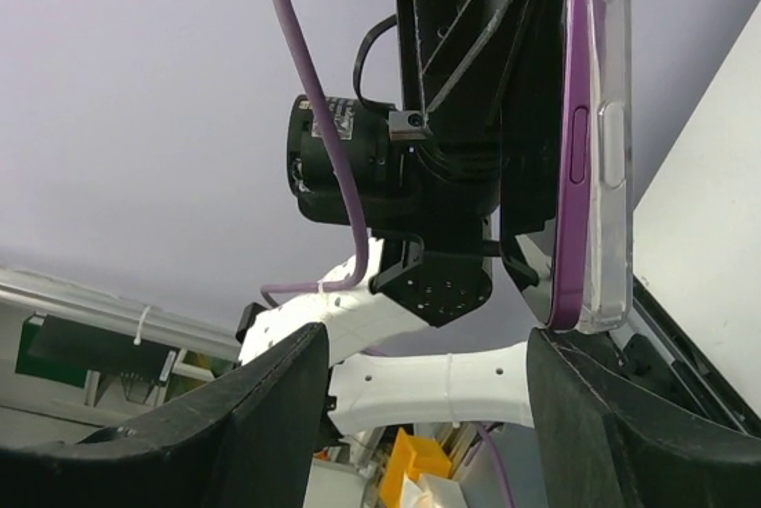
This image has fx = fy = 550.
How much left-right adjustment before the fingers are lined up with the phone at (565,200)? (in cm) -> Right 3.3 cm
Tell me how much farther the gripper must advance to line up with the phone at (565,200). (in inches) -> 0.5 in
